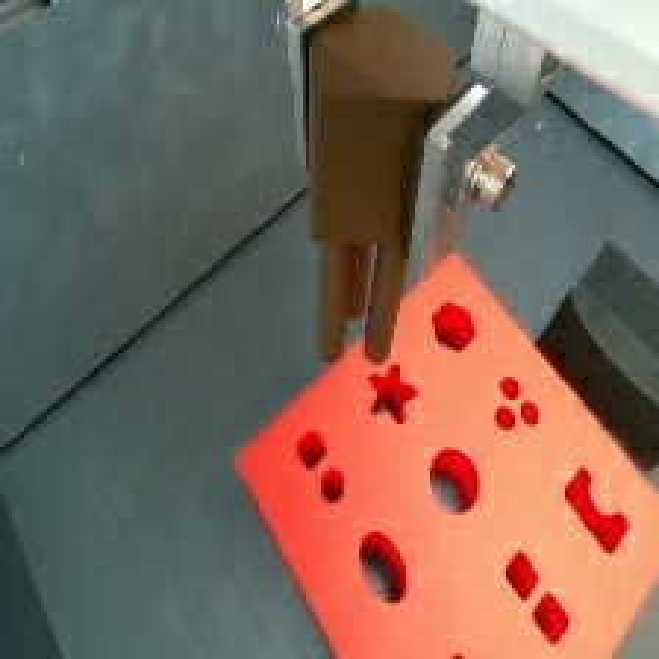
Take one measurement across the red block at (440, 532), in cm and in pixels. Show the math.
True size ≈ 22.9 cm
Endpoints: (324, 630), (588, 409)
Size in the image = √((588 - 324)² + (630 - 409)²) = 344 px
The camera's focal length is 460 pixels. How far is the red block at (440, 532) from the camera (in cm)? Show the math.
Depth = focal length · true size / size in the image = 460 · 22.9 / 344 = 30.6 cm
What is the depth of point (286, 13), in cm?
13.0
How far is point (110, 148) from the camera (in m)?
0.39
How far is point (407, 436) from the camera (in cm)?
34.1
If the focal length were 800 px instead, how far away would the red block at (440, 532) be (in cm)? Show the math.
Depth = focal length · true size / size in the image = 800 · 22.9 / 344 = 53.3 cm
